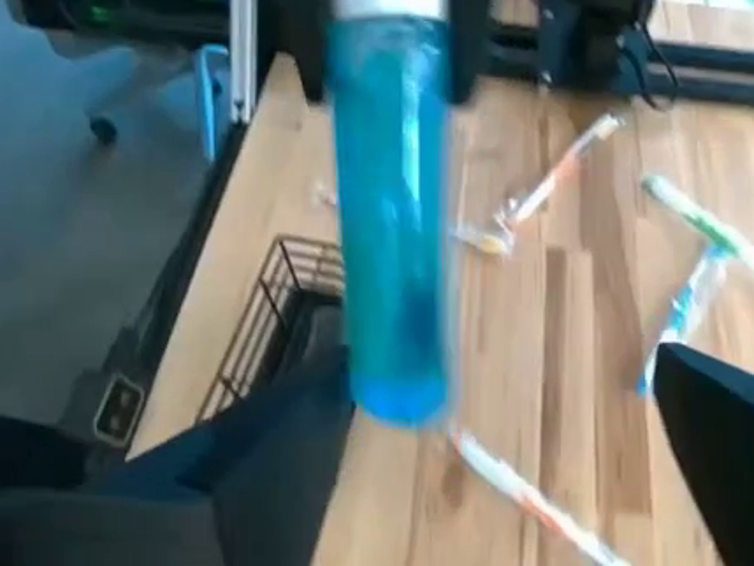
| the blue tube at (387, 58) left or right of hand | left |
